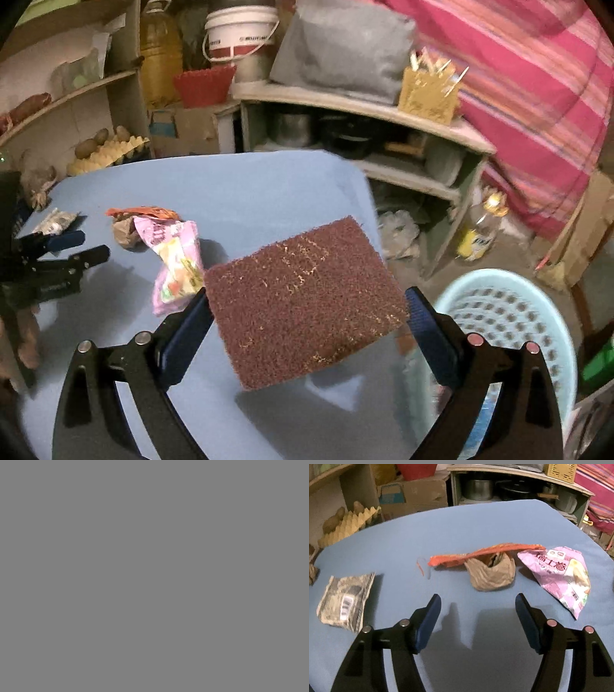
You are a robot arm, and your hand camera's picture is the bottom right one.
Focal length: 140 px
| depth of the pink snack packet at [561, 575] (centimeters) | 13.8 |
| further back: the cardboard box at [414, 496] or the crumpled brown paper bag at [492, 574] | cardboard box |
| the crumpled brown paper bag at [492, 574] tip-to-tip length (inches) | 2.1 |
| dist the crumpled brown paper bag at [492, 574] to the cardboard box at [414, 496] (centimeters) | 53.2 |
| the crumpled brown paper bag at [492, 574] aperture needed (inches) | 1.3 |
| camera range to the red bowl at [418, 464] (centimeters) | 45.5 |
